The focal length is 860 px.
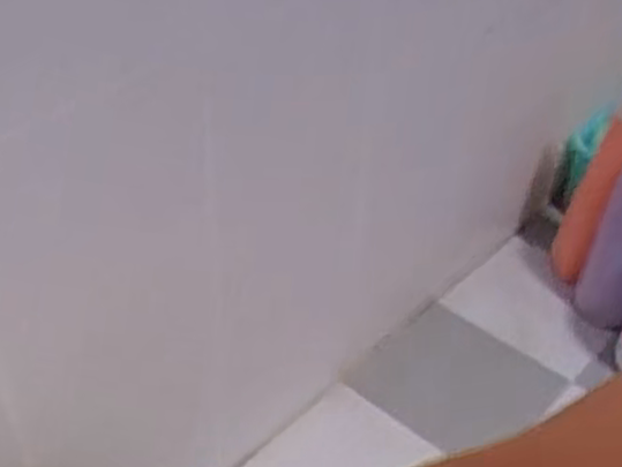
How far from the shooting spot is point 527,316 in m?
0.86

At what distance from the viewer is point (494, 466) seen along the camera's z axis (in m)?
0.32

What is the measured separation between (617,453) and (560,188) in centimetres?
70.4

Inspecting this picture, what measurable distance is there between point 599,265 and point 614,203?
2.75 inches

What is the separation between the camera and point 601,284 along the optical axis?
0.86 meters

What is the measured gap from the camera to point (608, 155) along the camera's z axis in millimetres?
887

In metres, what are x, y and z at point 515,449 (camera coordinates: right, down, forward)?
(0.077, 0.081, 0.322)

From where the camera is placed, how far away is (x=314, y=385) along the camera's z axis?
2.465 ft

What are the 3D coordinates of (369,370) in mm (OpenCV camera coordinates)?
(52, 121, 756)

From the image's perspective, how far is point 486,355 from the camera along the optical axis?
784 millimetres

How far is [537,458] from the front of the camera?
1.039ft

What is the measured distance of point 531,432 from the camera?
1.076ft

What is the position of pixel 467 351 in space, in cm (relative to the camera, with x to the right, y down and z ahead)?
(14.2, 10.7, 78.5)

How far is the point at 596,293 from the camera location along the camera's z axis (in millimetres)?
868
